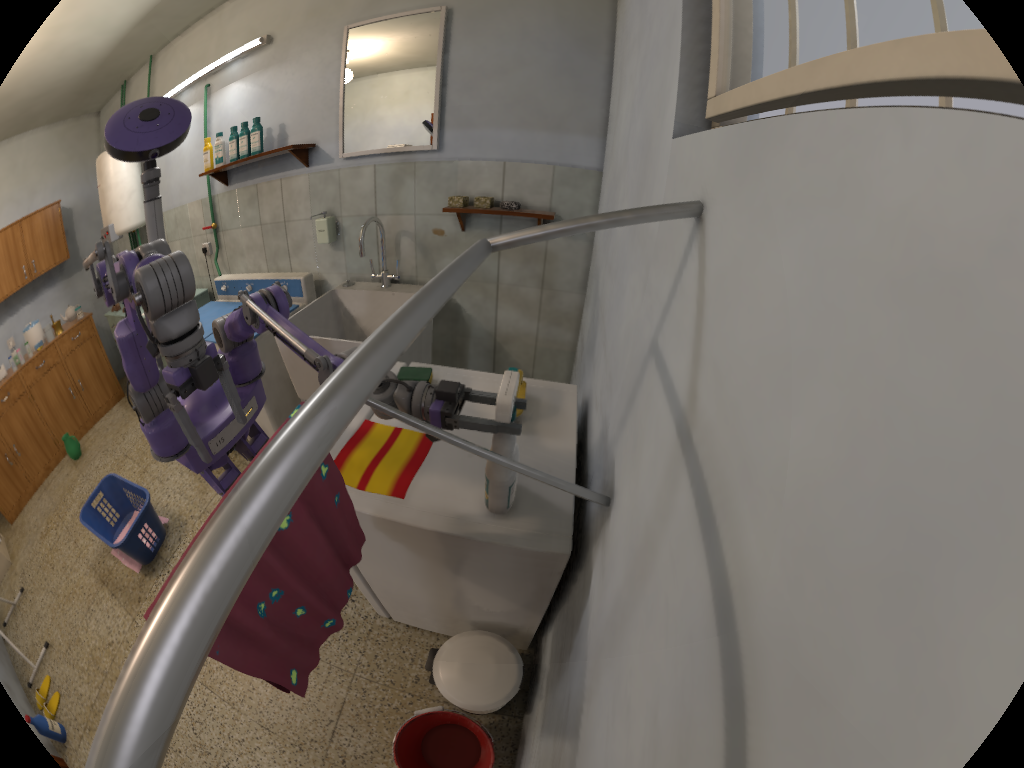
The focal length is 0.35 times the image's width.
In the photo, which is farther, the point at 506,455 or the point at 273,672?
the point at 506,455

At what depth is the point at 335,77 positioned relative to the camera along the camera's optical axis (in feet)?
3.529

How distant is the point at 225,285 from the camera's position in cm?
161.7

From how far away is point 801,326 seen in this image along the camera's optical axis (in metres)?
0.134

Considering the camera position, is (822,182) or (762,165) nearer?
(822,182)

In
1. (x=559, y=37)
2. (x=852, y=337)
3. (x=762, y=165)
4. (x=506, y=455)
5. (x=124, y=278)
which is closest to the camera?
(x=852, y=337)

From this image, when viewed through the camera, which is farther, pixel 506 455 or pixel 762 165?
pixel 506 455

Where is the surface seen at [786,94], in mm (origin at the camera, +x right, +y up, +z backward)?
(200, 211, -142)

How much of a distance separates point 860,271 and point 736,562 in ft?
0.527

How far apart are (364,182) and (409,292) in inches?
23.04

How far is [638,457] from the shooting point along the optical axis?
1.325 ft

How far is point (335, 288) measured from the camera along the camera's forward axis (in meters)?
1.586

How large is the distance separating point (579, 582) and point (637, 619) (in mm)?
361

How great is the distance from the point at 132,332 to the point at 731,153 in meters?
1.023

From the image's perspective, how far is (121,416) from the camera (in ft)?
5.678

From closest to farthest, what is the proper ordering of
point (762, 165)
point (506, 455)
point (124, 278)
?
point (762, 165)
point (124, 278)
point (506, 455)

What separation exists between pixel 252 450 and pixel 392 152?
1341mm

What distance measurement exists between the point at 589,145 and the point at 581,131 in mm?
67

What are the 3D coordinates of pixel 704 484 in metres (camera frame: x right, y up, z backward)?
(0.137, -0.071, -0.221)

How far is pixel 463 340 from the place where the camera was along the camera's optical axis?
1776 millimetres

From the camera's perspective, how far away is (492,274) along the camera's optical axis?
1.558 meters

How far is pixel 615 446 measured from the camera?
542mm

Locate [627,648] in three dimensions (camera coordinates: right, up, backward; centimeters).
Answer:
(11.4, -26.1, -27.2)
